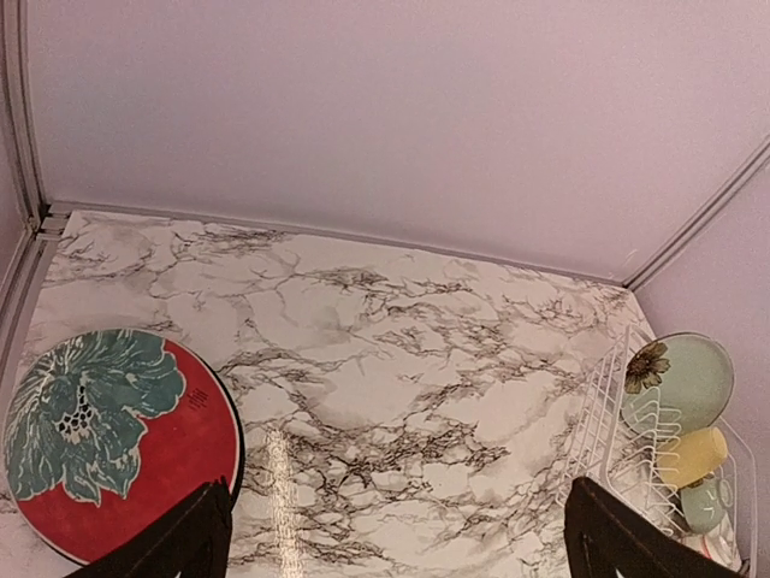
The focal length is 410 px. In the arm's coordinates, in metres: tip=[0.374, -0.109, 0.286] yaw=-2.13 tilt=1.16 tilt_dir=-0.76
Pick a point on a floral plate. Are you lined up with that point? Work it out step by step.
Floral plate: at (122, 422)
Going straight down, the gripper lands at: (265, 551)
Error right in the image: about -0.143 m
Error up in the image: about 0.084 m
Image right, in the arm's axes = (cos(yaw), sin(yaw)) = (cos(-2.13), sin(-2.13)) = (-0.531, -0.848)
Image up, in the arm's axes = (-sin(yaw), cos(yaw)) = (0.848, -0.531)
Move = error right * image right + error up * image up = -0.143 * (-0.531, -0.848) + 0.084 * (0.848, -0.531) = (0.147, 0.077) m
Target = tip + move = (0.374, -0.109) + (0.147, 0.077) = (0.521, -0.032) m
Distance to move = sqrt(0.147^2 + 0.077^2) = 0.166 m
Lined up (within 0.02 m)? 0.166 >= 0.02, so no
